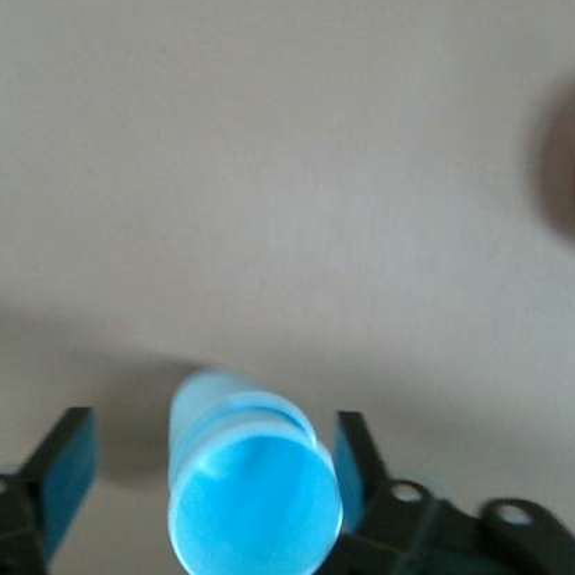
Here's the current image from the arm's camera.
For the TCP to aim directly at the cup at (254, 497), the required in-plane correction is 13 mm right and 79 mm down.
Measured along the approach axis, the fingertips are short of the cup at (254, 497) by 111 mm.
